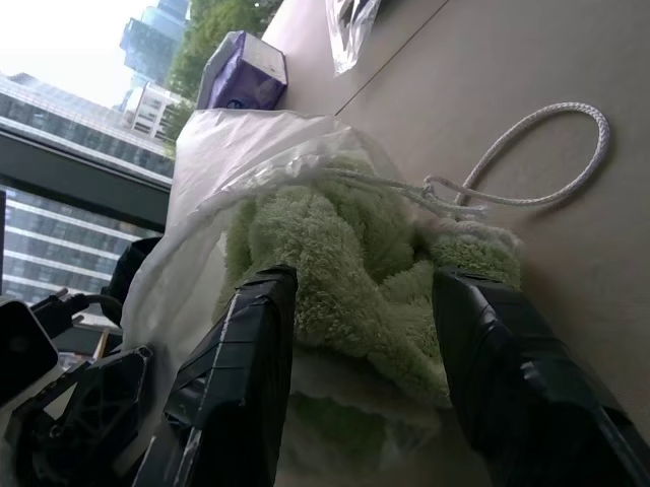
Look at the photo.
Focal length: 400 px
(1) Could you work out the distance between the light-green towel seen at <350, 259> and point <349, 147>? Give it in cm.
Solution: about 7.1 cm
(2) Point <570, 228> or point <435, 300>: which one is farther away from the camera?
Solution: point <570, 228>
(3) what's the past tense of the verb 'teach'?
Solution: the past tense of 'teach' is 'taught'.
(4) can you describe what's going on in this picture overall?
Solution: a gripper with two dark jaws is reaching toward a fuzzy green cloth that's partly inside a whitish drawstring bag. the bag lies on a plain greyish surface with a purple and white packet nearby. the view is tilted, with tall buildings and some trees visible through a window.
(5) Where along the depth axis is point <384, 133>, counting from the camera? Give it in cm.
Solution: about 23.5 cm
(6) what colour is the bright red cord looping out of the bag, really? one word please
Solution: white
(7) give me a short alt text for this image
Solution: black gripper at a green cloth in a drawstring bag
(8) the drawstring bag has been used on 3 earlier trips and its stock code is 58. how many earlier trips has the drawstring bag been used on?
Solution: the drawstring bag has been used on 3 earlier trips.
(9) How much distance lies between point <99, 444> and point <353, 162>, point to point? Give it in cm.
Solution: about 16.3 cm
